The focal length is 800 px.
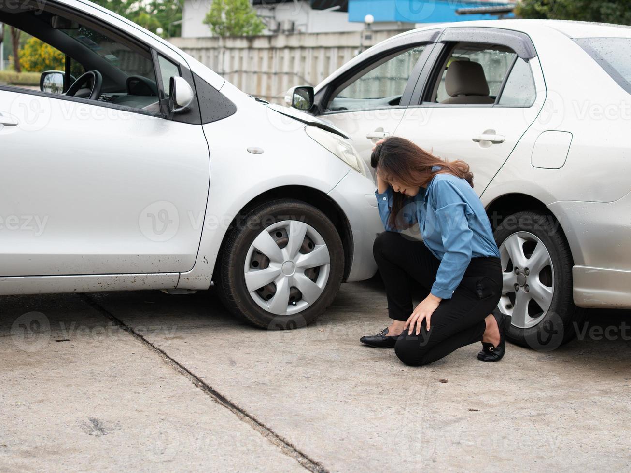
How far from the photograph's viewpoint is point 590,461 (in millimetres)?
2715

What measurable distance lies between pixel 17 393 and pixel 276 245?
4.71 feet

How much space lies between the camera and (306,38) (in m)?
17.4

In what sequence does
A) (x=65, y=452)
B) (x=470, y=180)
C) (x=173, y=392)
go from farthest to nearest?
(x=470, y=180), (x=173, y=392), (x=65, y=452)

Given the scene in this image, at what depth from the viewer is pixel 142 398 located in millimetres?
3116

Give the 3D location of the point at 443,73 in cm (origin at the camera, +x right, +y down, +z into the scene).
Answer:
(79, -100, 490)

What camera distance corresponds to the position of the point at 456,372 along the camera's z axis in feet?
12.0

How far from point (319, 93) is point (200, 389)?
2.91m

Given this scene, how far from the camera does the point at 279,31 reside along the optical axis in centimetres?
4248

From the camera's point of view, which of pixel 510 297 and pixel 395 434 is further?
pixel 510 297

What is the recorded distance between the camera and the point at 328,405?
3.13m

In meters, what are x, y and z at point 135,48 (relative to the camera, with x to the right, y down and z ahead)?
(-0.90, -0.94, 4.02)

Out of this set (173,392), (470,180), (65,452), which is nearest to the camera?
(65,452)

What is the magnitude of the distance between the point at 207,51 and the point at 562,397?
1974 cm

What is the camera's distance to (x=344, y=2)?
3599 centimetres

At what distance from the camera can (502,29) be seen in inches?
173

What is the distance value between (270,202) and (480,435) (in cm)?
168

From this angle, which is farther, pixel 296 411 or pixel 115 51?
pixel 115 51

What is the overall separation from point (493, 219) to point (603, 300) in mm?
852

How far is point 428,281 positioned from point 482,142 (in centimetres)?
81

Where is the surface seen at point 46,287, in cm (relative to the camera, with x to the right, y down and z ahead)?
(-124, 23, 368)

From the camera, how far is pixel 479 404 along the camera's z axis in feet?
10.6

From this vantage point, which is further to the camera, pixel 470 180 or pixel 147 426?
pixel 470 180
